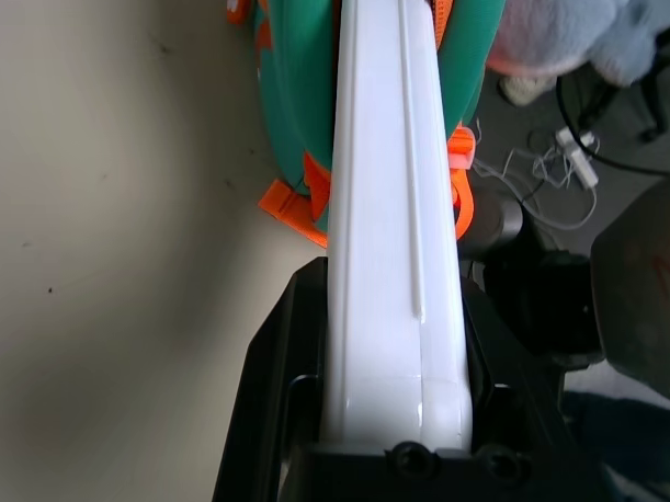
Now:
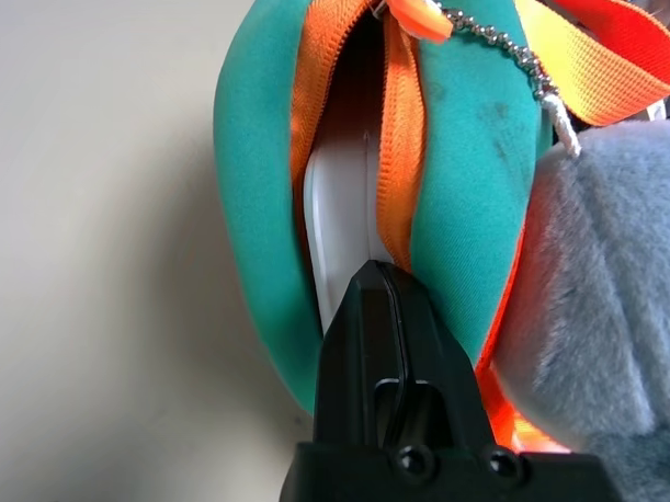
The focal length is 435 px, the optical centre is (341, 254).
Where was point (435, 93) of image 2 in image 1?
out of view
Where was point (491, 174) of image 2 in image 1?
out of view
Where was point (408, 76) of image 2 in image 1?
out of view
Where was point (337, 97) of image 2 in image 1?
out of view
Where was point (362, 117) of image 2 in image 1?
out of view
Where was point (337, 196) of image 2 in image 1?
out of view
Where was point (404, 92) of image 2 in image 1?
out of view
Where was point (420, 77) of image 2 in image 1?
out of view
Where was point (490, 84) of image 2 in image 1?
out of view
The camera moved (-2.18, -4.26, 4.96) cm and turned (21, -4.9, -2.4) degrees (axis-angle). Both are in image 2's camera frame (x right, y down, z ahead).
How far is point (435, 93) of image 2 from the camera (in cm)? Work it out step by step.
Match in image 1: out of view, so can't triangulate
Depth by eye ~ 10.1 cm
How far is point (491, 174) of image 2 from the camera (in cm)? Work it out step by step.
Match in image 1: out of view, so can't triangulate
Depth by eye ~ 10.0 cm
